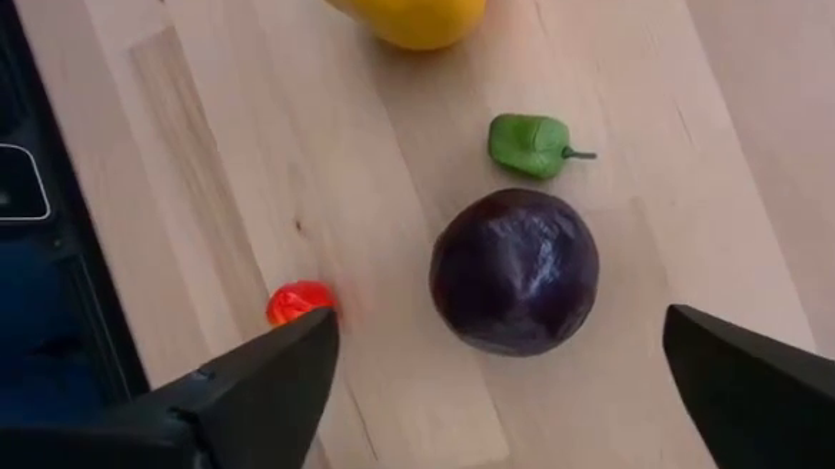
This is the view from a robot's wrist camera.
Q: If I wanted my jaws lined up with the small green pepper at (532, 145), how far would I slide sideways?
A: 2.0 centimetres to the right
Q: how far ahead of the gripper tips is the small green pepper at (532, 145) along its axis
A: roughly 9.8 centimetres
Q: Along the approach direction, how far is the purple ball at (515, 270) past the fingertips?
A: roughly 5.4 centimetres
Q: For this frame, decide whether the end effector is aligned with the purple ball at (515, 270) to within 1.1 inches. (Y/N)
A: Y
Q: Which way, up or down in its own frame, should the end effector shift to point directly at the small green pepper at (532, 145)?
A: up
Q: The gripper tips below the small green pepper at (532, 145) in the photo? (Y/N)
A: Y
